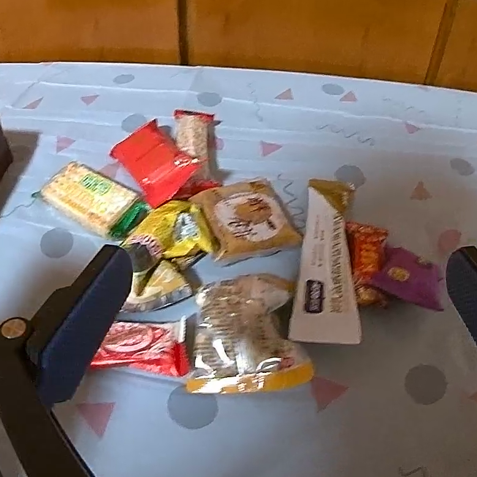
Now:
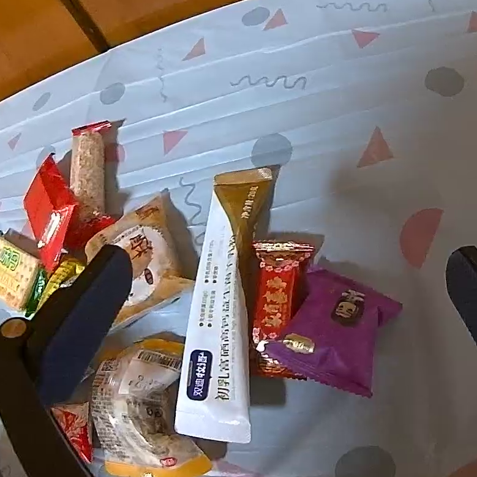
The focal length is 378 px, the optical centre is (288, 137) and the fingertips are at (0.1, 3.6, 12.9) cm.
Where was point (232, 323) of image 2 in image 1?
[342, 263]
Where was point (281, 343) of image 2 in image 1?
[387, 272]
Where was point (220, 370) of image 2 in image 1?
[332, 293]
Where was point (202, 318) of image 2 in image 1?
[313, 260]
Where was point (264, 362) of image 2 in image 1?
[361, 293]
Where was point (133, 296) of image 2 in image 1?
[256, 234]
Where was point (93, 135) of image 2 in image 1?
[203, 120]
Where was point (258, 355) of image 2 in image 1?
[357, 288]
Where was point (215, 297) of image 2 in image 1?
[324, 248]
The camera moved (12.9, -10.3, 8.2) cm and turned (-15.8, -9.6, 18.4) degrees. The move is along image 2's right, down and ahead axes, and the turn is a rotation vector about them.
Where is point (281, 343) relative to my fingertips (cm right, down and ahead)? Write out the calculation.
Same point in image 1: (387, 272)
Lens distortion: large, but it has little effect on this depth
Corrected for the turn = (387, 272) rotated by (15.8, 9.6, -18.4) degrees = (474, 121)
Parallax in y = 121 - 343 = -222 px
Pixels from centre = 121 - 137 = -16 px
Depth = (focal length · move down - pixels from centre · move ahead) / parallax = (378 · (-10.3) - (-16) · 8.2) / (-222) = (-3893.4 - (-131.2)) / (-222) = -3762.2 / (-222) = 16.9 cm
Right of the camera ≈ -0.3 cm
Down from the camera ≈ 10.3 cm
From the fingertips = (right, down, depth) - fingertips = (-0.3, 10.3, 16.9) - (0.1, 3.6, 12.9) = (-0.4, 6.7, 4.0) cm
Between the fingers? no
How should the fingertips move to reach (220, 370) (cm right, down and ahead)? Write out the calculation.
Same point in image 1: (332, 293)
Lens distortion: too large to triangulate
Depth ≈ 16.8 cm
Right of the camera ≈ -3.6 cm
Down from the camera ≈ 12.2 cm
From the fingertips = (right, down, depth) - fingertips = (-3.6, 12.2, 16.8) - (0.1, 3.6, 12.9) = (-3.7, 8.6, 3.9) cm
Between the fingers? no
